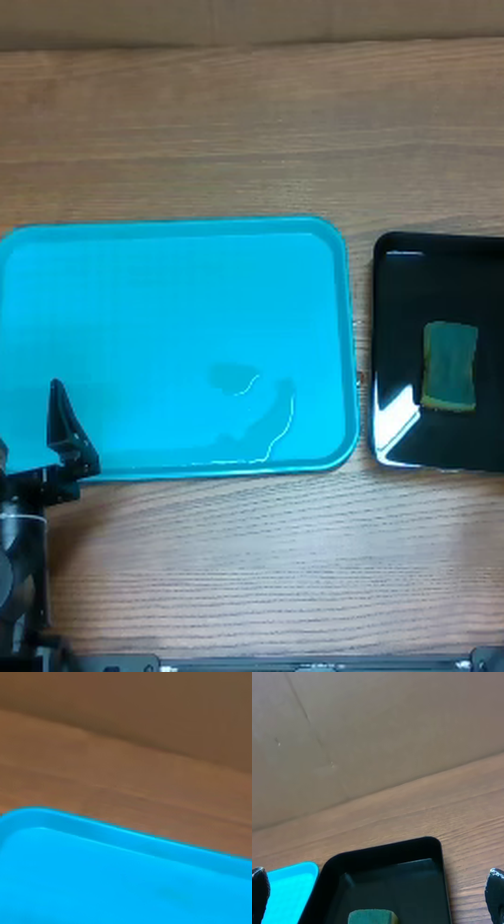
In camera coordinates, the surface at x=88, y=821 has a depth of 39 cm.
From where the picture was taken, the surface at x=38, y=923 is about 29 cm away.
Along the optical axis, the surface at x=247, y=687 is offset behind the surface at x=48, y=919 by 26 cm.
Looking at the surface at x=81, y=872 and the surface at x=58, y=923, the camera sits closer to the surface at x=58, y=923.
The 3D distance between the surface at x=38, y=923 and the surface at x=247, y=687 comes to 44 cm.
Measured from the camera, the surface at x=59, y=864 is 35 cm away.
